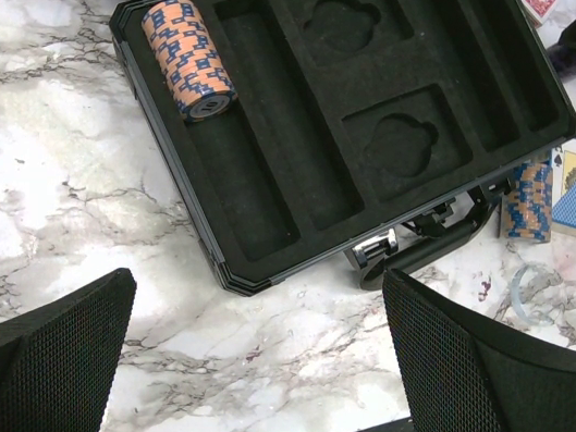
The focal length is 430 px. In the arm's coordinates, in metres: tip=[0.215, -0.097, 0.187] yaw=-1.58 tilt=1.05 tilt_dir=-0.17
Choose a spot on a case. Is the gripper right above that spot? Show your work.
Case: pixel (395, 81)
Going straight down, the gripper lands at: (206, 286)
Offset right in the image ≈ 0.133 m
Offset up in the image ≈ 0.152 m
Image right, in the arm's axes = (cos(yaw), sin(yaw)) = (cos(-1.58), sin(-1.58)) = (-0.009, -1.000)
Image up, in the arm's axes = (-sin(yaw), cos(yaw)) = (1.000, -0.009)
Move = offset right * image right + offset up * image up = 0.133 * (-0.009, -1.000) + 0.152 * (1.000, -0.009) = (0.151, -0.134) m
Goal = tip + move = (0.215, -0.097) + (0.151, -0.134) = (0.366, -0.231) m
Distance to move = sqrt(0.151^2 + (-0.134)^2) = 0.202 m
Lined up (within 0.02 m)? 0.202 >= 0.02, so no
